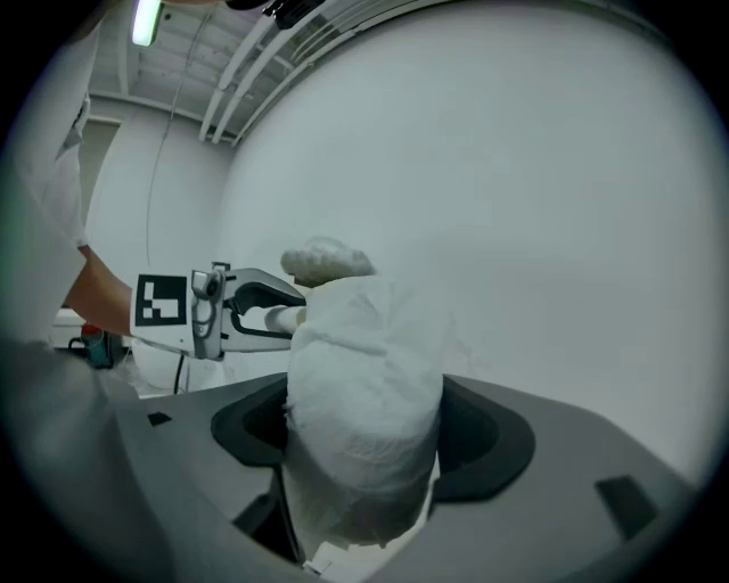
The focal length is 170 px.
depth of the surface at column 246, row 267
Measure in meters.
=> Roughly 0.756 meters.
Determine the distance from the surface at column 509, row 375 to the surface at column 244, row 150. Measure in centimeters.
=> Roughly 230.1 centimeters.
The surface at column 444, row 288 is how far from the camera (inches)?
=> Roughly 10.5 inches.
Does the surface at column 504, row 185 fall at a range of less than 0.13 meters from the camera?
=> No.
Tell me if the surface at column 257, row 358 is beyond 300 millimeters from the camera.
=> Yes.
